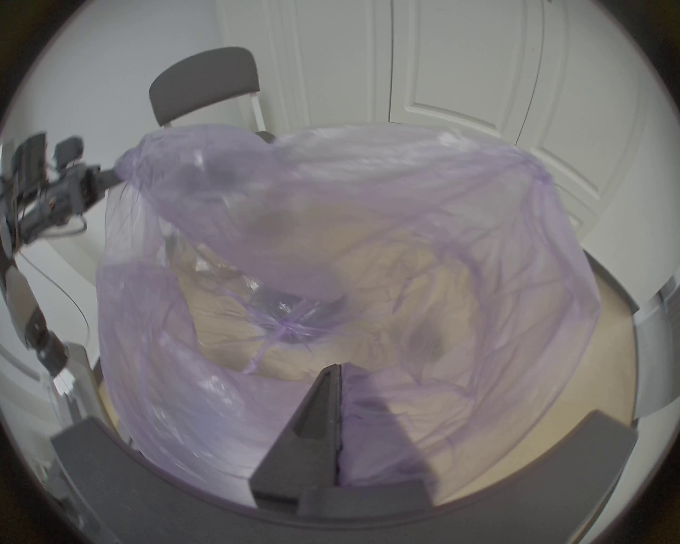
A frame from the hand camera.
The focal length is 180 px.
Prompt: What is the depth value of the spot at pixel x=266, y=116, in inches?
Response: I'd estimate 26.4 in.

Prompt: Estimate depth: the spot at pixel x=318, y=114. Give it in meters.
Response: Around 0.579 m.

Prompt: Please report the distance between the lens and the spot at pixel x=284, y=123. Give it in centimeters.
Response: It's roughly 67.4 cm from the lens.

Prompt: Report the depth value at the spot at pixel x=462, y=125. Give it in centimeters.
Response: Roughly 38.3 cm.

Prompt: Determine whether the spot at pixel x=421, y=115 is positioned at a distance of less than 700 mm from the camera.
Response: Yes

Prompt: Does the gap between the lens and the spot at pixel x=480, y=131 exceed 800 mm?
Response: No

